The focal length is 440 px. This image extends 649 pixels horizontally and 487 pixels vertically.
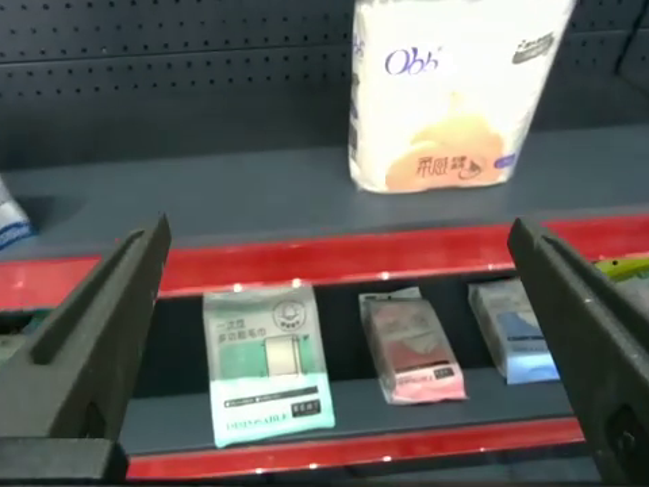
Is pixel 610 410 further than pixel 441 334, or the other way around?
pixel 441 334

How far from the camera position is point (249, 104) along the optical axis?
1.858 feet

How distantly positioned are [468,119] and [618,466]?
329 millimetres

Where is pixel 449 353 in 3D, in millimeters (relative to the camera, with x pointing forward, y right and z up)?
(713, 197, -176)

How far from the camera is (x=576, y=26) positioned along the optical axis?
595 millimetres

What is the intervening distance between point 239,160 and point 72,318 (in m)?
0.401

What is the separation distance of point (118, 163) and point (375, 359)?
0.494 m

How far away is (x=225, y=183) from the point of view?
1.444 feet

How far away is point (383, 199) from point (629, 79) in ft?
1.407

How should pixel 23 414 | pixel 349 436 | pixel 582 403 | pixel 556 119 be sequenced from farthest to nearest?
pixel 349 436
pixel 556 119
pixel 582 403
pixel 23 414

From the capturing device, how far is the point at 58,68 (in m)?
0.559

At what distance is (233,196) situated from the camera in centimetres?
42.2

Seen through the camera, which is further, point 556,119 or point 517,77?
point 556,119

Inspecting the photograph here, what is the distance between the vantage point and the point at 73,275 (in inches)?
14.60

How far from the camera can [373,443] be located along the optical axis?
663mm

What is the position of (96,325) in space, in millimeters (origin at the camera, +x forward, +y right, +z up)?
(84, -44, -16)

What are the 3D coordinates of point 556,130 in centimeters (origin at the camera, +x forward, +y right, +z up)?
(49.2, 25.0, 12.2)

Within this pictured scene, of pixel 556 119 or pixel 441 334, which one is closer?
pixel 556 119

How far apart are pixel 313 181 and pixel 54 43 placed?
0.388 metres

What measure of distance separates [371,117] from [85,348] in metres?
0.326

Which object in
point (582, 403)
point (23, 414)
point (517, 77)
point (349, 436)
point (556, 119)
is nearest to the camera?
point (23, 414)

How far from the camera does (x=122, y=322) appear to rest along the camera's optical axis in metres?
0.093

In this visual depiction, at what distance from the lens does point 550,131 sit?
0.490 meters
